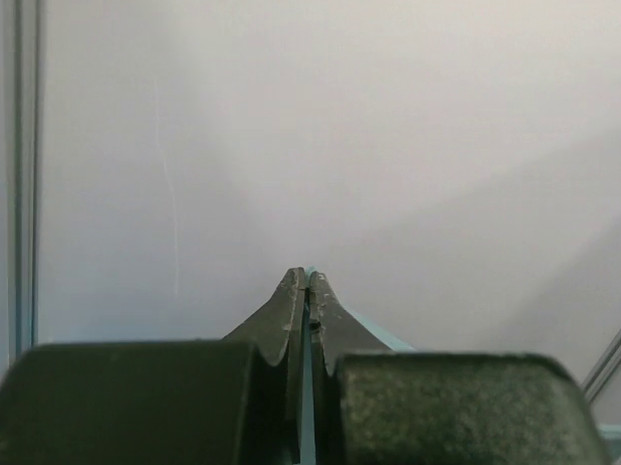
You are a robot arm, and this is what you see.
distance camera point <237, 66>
55.4 centimetres.
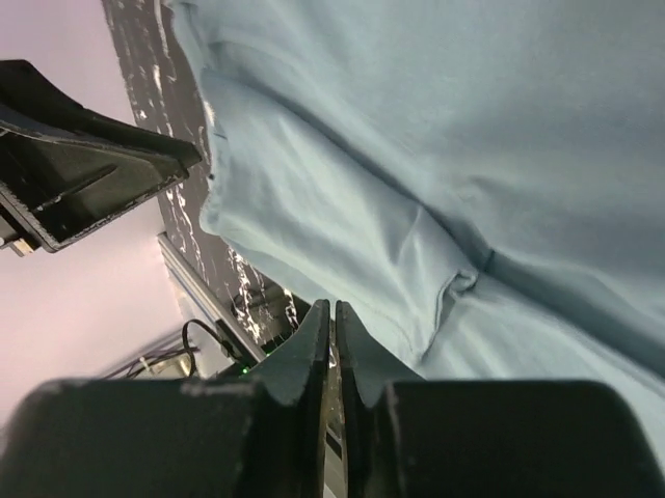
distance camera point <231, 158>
30.5 centimetres.
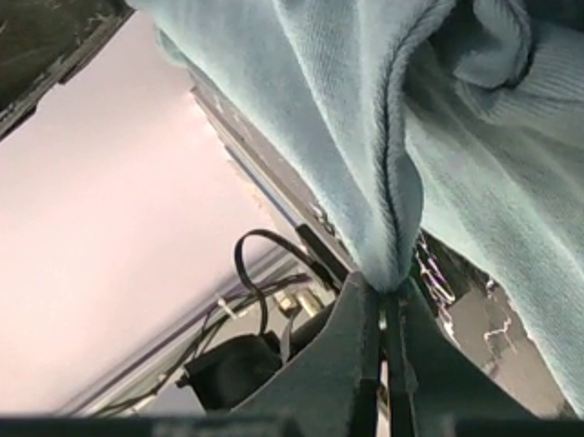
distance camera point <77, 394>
91.3 centimetres.
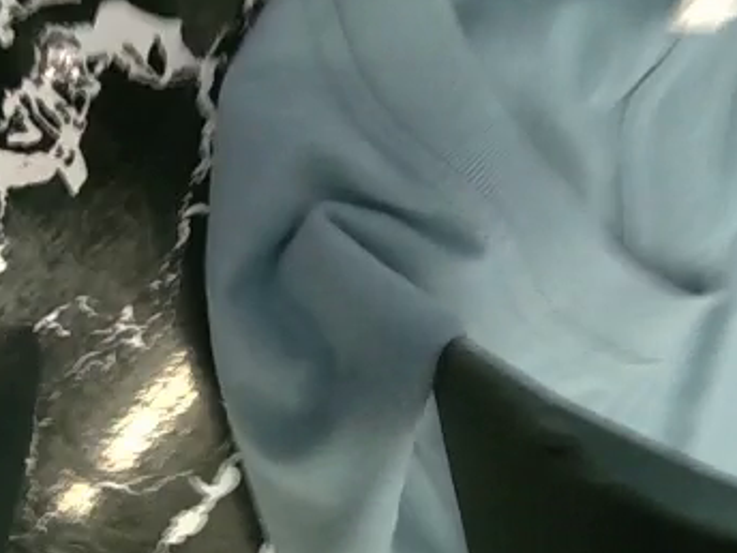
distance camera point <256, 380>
19.8 centimetres.
